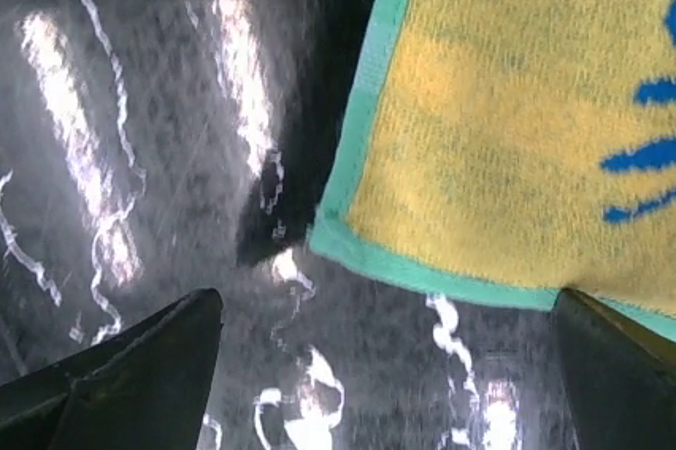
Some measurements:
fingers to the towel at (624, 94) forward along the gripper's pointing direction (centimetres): 1.9
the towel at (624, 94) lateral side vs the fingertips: right
